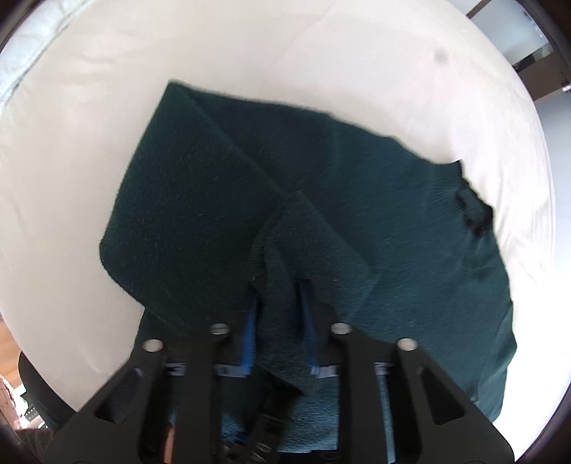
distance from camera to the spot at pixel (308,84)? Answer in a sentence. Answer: Looking through the camera, the spot at pixel (308,84) is about 0.202 m away.
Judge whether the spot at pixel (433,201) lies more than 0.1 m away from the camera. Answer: yes
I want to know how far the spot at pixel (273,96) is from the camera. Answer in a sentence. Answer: The distance between the lens and the spot at pixel (273,96) is 0.197 m.
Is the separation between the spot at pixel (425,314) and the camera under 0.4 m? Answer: yes
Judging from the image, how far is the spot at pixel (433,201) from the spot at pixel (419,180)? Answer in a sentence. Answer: The spot at pixel (433,201) and the spot at pixel (419,180) sit about 0.030 m from each other.
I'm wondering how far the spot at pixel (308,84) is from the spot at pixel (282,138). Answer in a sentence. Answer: The straight-line distance between the spot at pixel (282,138) and the spot at pixel (308,84) is 0.093 m.
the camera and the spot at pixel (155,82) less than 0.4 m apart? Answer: yes
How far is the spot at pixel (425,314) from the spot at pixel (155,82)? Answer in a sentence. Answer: The estimated distance from the spot at pixel (155,82) to the spot at pixel (425,314) is 0.408 m.
